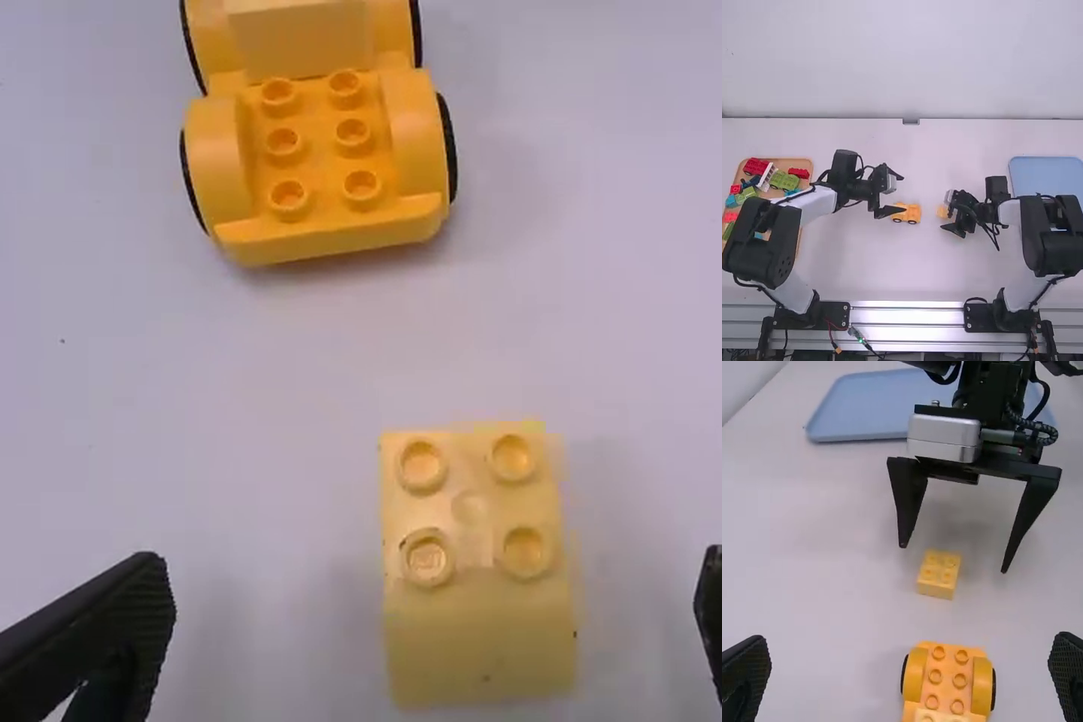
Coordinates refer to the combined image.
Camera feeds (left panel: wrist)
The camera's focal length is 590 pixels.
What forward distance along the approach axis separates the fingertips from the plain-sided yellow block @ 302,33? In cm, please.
~8.6 cm.
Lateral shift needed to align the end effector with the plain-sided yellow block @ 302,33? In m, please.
0.030 m to the left.
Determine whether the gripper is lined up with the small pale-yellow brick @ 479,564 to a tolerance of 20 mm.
Yes.
